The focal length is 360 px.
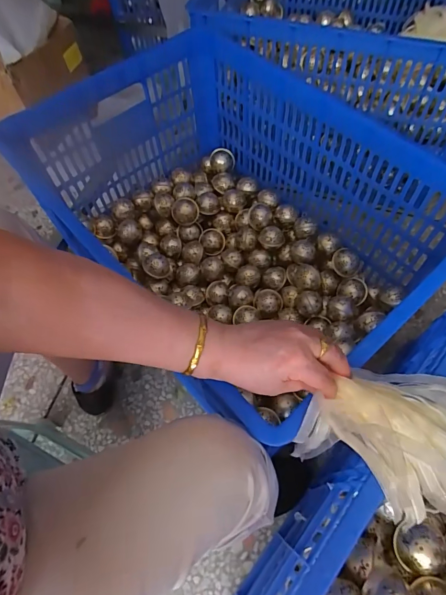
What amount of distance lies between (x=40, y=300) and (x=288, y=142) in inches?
24.84

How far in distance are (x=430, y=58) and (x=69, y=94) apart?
2.213 feet

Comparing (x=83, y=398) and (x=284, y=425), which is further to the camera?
(x=83, y=398)

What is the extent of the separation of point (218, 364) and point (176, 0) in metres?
1.35

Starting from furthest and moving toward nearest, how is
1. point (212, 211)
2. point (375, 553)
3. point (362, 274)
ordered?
point (212, 211) → point (362, 274) → point (375, 553)

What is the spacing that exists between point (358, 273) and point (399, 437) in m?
0.51

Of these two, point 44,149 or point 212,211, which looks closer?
point 44,149

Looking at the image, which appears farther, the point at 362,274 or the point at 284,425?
the point at 362,274

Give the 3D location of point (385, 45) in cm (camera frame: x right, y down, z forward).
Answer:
(31.4, -48.5, 69.6)

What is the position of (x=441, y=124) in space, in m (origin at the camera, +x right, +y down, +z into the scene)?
(0.476, -0.375, 0.778)

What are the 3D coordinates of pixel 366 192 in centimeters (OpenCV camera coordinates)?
(26.1, -18.8, 64.7)

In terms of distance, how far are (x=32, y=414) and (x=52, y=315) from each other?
2.118 feet

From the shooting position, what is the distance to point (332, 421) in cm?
34.4

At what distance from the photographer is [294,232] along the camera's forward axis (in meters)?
0.83

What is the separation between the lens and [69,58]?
43.55 inches

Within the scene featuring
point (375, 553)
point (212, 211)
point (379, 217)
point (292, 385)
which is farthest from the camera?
point (212, 211)

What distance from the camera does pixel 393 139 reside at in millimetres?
526

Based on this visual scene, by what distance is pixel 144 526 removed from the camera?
11.31 inches

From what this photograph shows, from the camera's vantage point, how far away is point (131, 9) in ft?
4.84

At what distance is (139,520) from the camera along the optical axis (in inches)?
11.33

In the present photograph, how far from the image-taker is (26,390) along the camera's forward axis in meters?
0.81

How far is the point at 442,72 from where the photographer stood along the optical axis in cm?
69.8

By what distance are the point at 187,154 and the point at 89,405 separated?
77.2cm
